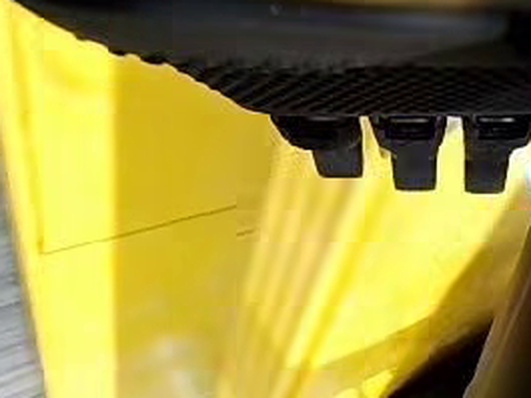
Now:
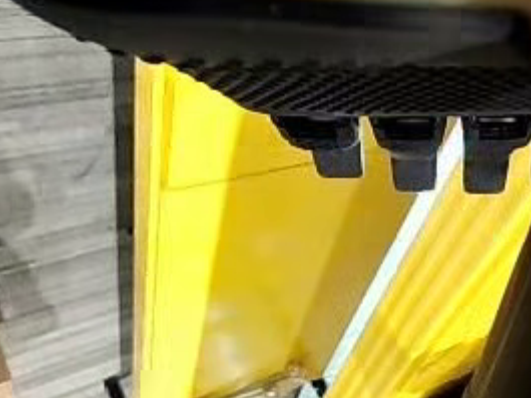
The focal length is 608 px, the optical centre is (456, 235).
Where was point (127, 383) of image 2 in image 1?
out of view
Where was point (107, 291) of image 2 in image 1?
[22, 343]
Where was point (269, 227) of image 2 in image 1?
[172, 274]
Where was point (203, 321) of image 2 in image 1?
[115, 372]
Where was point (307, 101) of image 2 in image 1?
on the gripper
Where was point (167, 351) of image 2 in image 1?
out of view
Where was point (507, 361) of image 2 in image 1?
on the gripper
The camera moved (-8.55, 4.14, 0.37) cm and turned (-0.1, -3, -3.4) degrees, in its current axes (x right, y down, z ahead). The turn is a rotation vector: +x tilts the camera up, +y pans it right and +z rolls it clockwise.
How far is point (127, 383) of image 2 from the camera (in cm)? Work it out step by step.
Match in image 1: out of view, so can't triangulate
Depth by eye ≈ 134.4 cm
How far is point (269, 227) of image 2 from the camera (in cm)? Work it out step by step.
Match in image 1: (172, 274)
Lens distortion: small
Corrected for the turn = (172, 274) rotated by (0.1, 3, 3.4) degrees = (208, 256)
Parallax in x = 208 - 269 = -61 px
Pixels from centre = 208 - 456 = -248 px
Depth = (focal length · move right - pixels from centre · move ahead) / parallax = (608 · (-8.55) - (-248) · 0.37) / (-61) = (-5198.4 - (-91.76)) / (-61) = -5106.64 / (-61) = 83.7 cm
